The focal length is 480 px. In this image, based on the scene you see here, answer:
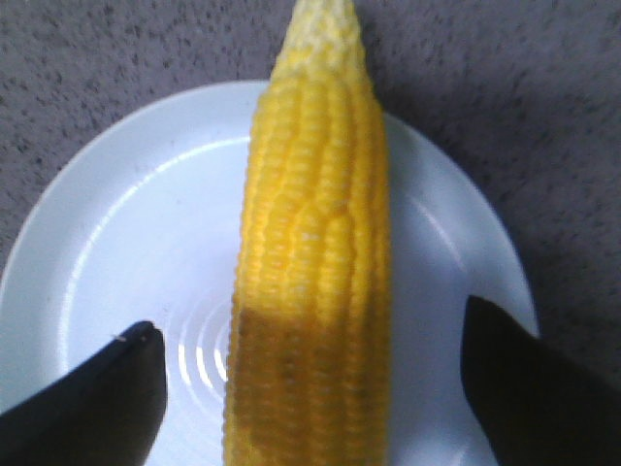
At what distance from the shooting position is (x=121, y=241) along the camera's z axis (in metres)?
0.183

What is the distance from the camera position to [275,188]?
0.417 feet

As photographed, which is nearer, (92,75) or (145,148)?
(145,148)

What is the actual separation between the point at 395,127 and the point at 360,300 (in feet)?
0.203

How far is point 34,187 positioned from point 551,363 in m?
0.192

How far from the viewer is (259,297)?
12.4 centimetres

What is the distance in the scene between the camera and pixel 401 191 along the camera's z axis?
0.167m

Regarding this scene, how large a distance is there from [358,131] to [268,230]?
0.117 ft

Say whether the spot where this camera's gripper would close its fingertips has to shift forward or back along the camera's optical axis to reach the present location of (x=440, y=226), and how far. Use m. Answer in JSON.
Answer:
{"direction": "forward", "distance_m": 0.045}

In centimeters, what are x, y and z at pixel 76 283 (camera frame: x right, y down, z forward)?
(-8.8, 2.4, 18.3)

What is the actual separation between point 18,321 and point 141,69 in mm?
105

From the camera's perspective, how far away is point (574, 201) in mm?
166

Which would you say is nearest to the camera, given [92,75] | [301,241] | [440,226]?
[301,241]

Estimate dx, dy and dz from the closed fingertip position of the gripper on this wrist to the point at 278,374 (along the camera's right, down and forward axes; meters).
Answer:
(-0.010, 0.006, 0.003)

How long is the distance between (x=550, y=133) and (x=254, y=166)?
107 millimetres

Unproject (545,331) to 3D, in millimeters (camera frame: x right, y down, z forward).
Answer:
(81, 37, 164)

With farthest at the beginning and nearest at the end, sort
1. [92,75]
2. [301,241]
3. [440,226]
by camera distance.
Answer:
[92,75] → [440,226] → [301,241]

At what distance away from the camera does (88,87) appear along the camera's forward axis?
0.638 ft

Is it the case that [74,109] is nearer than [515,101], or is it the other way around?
[515,101]

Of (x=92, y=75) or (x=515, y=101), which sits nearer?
(x=515, y=101)

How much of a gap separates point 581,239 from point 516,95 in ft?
0.179

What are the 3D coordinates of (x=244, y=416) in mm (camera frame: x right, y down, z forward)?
(-16, 49, 122)

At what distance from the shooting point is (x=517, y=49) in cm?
17.1

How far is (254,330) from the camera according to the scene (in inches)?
4.87

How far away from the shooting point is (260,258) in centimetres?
12.6

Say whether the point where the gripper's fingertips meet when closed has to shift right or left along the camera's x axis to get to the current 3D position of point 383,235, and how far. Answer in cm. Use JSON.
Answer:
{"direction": "right", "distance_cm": 1.8}

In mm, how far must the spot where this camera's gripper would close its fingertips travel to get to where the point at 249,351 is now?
19
